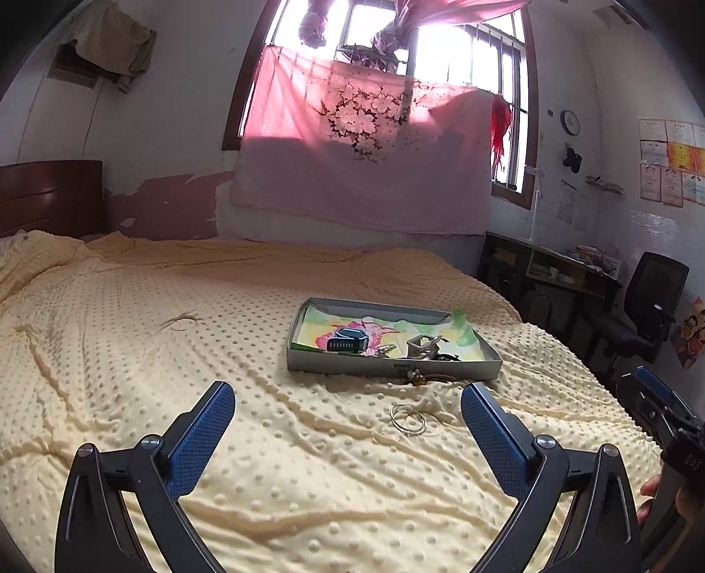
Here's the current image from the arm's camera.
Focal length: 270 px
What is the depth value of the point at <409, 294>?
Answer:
That's 34.3 inches.
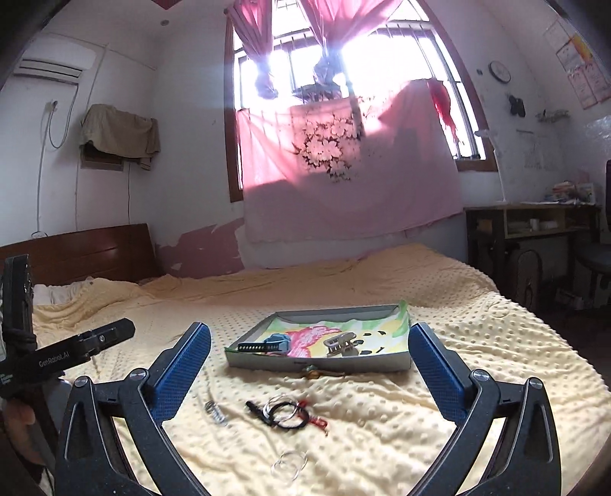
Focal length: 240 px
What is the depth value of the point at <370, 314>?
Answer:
That's 22.0 inches.
